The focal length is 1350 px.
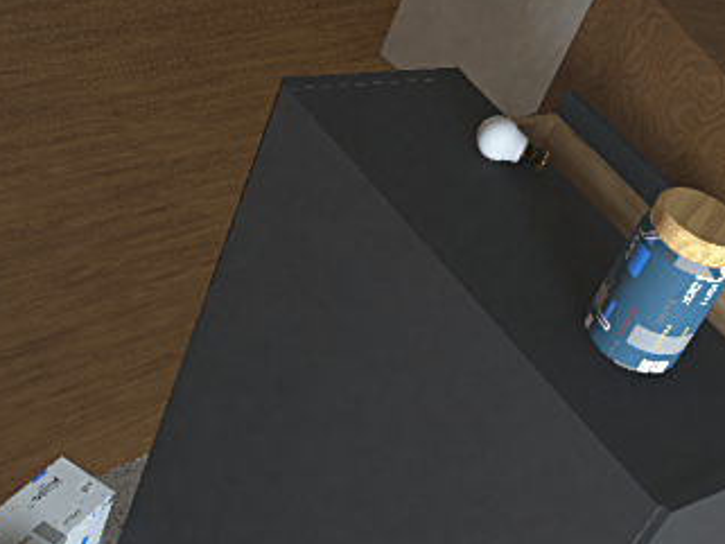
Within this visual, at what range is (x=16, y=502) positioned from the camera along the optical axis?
1.192 m

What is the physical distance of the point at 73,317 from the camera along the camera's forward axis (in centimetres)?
243.6

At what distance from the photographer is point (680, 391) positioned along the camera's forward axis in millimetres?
809

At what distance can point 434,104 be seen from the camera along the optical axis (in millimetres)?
974

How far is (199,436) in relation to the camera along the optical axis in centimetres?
107.7

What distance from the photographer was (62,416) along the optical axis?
224.8 centimetres

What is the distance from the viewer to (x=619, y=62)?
1.192 meters

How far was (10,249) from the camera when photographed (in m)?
2.518

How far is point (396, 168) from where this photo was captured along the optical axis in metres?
0.891
